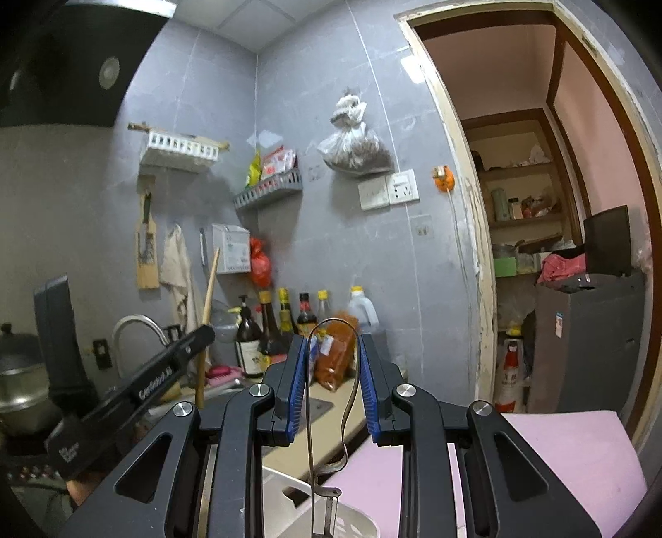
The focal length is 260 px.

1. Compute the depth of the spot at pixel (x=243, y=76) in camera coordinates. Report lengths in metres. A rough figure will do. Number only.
0.92
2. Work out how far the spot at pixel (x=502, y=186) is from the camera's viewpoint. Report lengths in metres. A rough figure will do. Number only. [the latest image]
1.51
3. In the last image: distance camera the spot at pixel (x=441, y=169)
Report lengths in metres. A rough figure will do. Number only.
0.55
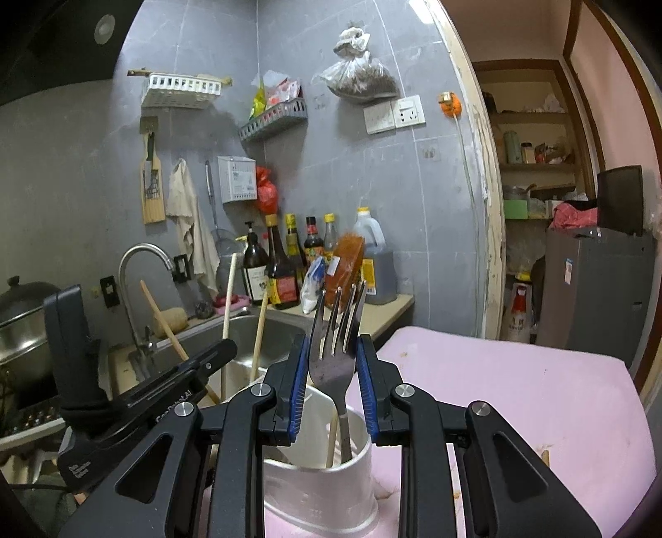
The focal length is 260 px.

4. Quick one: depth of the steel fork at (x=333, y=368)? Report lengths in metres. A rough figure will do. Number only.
0.12
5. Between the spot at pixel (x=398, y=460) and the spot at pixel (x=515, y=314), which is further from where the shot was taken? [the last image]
spot at pixel (x=515, y=314)
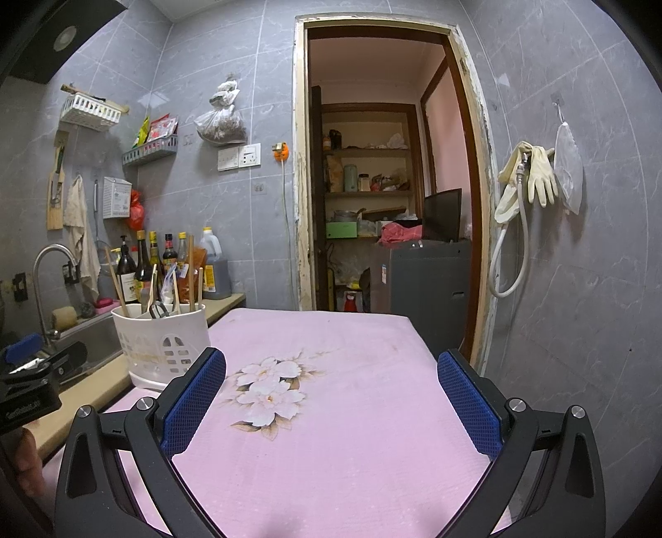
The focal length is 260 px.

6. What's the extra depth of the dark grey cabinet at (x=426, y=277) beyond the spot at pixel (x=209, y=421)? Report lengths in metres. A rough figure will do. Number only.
0.97
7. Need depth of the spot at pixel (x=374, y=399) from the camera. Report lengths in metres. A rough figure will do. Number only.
0.31
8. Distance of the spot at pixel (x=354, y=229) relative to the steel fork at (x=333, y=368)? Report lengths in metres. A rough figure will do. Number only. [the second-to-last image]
0.59
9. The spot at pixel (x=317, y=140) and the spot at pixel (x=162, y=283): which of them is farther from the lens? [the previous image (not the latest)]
spot at pixel (x=317, y=140)
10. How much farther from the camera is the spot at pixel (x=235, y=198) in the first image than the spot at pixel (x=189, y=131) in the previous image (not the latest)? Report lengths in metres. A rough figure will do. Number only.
0.24
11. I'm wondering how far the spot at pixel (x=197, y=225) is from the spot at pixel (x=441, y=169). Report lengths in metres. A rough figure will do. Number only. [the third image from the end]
0.75
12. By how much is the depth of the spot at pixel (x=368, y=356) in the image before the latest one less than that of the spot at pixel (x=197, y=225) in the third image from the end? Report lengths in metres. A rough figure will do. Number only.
0.66
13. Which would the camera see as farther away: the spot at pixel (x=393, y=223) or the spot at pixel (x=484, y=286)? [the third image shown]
spot at pixel (x=393, y=223)
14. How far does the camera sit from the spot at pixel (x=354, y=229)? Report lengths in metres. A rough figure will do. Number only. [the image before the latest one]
0.68
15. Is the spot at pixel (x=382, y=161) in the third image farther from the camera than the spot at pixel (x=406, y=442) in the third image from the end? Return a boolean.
true
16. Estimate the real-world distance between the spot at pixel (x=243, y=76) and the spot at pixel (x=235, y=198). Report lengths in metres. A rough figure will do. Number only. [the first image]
0.71
